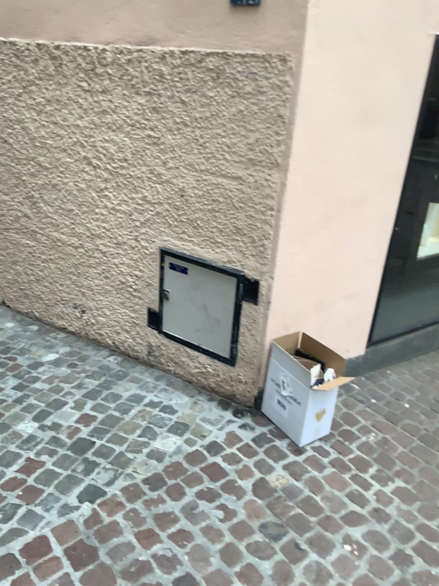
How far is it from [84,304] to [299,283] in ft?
4.76

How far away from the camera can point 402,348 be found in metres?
3.35

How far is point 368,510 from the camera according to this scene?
2.02 m

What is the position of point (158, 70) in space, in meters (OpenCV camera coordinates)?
(-0.29, -1.01, 2.28)

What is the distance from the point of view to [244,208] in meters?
2.25

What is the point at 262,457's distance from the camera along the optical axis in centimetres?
224

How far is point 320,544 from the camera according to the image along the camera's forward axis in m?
1.83

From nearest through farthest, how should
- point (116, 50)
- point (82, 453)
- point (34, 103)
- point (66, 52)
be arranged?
point (82, 453) < point (116, 50) < point (66, 52) < point (34, 103)

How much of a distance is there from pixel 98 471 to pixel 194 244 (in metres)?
1.15

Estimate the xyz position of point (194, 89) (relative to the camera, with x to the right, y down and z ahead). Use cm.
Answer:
(-11, -90, 220)

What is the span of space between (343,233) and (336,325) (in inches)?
20.3

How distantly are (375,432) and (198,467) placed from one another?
0.96 meters

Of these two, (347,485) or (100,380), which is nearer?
(347,485)

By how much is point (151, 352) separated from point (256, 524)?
1264mm

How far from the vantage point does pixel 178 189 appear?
2.43 m

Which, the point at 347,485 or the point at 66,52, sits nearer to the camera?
the point at 347,485

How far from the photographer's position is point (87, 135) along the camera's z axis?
2.67 meters

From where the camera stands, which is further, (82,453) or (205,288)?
(205,288)

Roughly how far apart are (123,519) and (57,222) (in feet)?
6.11

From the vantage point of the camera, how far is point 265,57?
6.50 ft

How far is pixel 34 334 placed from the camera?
3297 millimetres

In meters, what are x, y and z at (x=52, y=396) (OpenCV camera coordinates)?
(-0.89, 0.59, 2.61)

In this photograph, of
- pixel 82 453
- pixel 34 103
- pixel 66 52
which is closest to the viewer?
pixel 82 453
